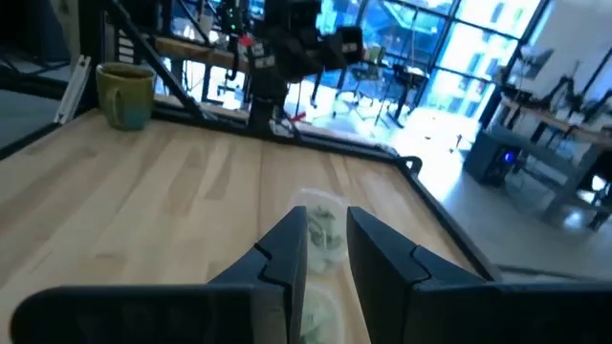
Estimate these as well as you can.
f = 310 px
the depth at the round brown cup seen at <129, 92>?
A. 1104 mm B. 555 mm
B
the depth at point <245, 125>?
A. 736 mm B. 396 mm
A
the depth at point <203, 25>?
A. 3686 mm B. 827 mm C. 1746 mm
C
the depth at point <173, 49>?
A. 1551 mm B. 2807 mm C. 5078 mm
A
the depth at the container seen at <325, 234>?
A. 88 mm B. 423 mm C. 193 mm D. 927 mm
B
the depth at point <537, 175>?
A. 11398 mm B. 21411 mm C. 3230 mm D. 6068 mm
C
